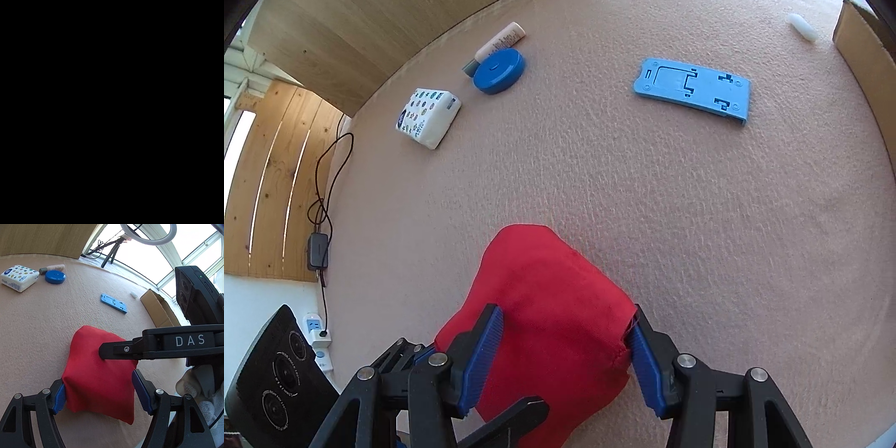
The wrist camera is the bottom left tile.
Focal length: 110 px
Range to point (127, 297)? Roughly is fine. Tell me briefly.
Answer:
The photo places point (127, 297) at a depth of 35 centimetres.
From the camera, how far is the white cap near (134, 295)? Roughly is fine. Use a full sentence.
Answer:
Along the camera's viewing axis, the white cap near (134, 295) is 38 centimetres out.
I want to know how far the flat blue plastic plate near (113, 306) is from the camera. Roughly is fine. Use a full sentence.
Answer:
The camera depth at the flat blue plastic plate near (113, 306) is 26 centimetres.
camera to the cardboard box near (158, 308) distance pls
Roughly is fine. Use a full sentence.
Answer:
Seen from the camera, the cardboard box near (158, 308) lies at a depth of 35 centimetres.
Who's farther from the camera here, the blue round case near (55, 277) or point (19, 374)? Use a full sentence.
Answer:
Of the blue round case near (55, 277) and point (19, 374), the one sitting further away is the blue round case near (55, 277).
